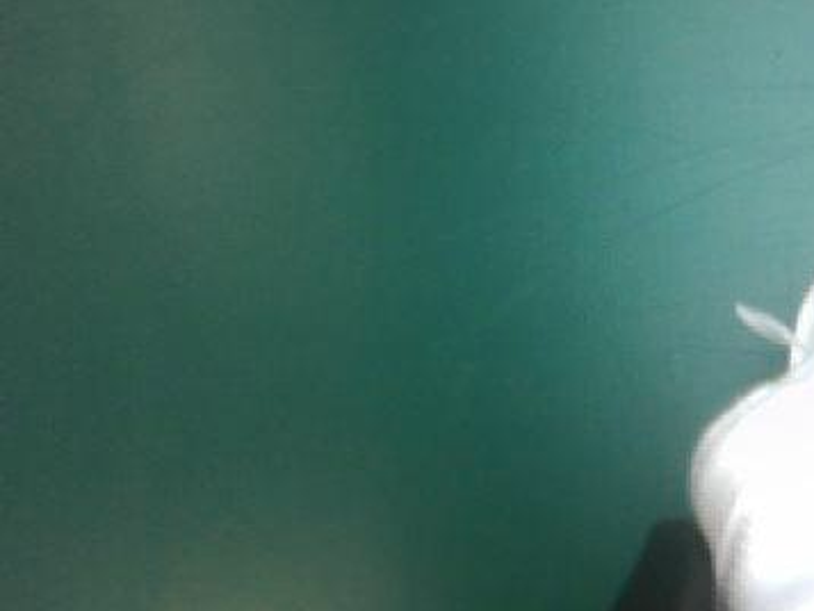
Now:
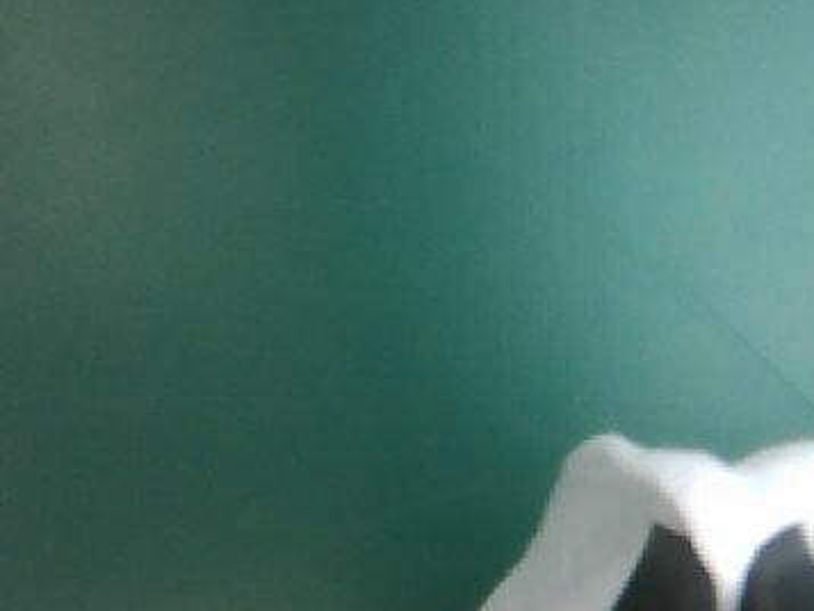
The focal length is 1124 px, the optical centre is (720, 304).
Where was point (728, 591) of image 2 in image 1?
moved
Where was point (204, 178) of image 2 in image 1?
out of view
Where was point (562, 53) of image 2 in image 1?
out of view
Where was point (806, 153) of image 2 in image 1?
out of view
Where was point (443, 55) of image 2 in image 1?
out of view
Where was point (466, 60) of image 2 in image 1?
out of view
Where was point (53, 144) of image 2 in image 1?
out of view
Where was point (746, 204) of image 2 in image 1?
out of view
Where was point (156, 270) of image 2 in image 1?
out of view
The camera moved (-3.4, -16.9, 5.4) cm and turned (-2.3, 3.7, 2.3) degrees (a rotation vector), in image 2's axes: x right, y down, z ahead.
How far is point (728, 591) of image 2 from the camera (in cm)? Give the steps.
Same point in image 1: it moved, so can't triangulate
Depth by eye ≈ 10.2 cm
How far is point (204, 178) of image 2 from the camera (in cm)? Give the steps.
Same point in image 1: out of view, so can't triangulate
Depth by eye ≈ 29.3 cm
